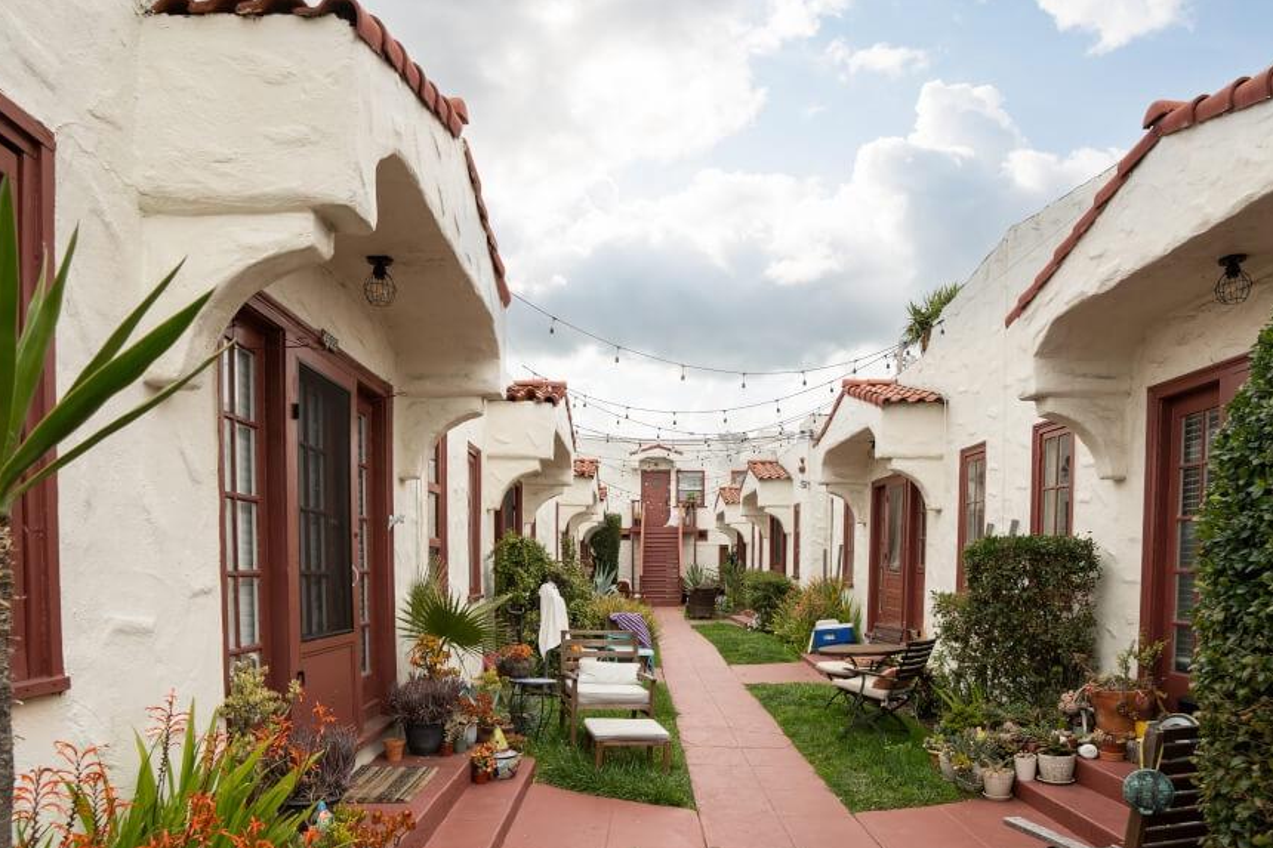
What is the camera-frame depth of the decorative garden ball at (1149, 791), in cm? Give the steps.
Edges: (1121, 791), (1175, 791)
Physical span across the view ≈ 19.0 cm
Span in pixels = 1175 − 1121 = 54 px
Focal length ≈ 830 px
Depth = focal length × physical span / span in pixels = 830 × 19.0 / 54 = 292.0 cm
